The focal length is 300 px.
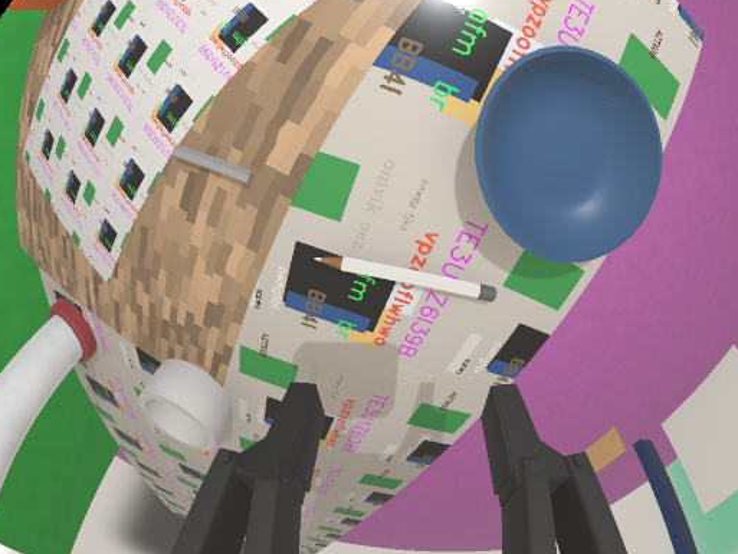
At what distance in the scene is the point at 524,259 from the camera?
179 mm

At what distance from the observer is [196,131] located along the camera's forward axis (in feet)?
0.522

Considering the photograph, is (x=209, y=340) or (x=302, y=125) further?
(x=209, y=340)

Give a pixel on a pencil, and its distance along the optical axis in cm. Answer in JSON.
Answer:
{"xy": [412, 277], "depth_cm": 18.3}

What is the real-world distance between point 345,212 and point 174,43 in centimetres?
17.0

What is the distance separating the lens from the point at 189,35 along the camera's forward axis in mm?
127

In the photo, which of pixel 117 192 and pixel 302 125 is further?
pixel 117 192

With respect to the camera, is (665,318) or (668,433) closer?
(665,318)

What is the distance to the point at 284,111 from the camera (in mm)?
152

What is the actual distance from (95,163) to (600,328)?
156.2 cm

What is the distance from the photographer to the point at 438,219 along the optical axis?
0.174 metres

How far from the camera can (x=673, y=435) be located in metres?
1.220

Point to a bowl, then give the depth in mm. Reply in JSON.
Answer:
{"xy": [567, 154], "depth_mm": 140}

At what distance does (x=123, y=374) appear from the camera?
0.977 feet

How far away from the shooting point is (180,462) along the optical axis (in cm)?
41.2

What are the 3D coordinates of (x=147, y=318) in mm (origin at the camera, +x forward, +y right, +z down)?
(239, -216, 35)

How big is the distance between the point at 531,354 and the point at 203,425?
11.68 inches

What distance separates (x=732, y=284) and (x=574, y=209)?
203.4 centimetres

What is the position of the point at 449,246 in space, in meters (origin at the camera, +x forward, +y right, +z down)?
(0.181, 0.049, -0.019)
